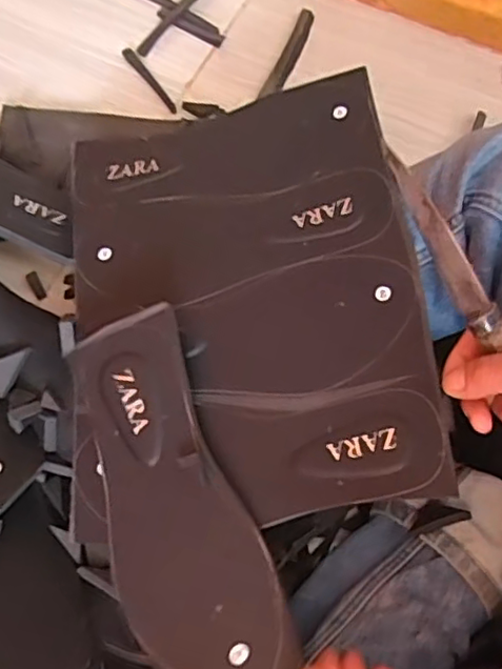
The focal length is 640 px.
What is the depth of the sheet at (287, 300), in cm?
47.3
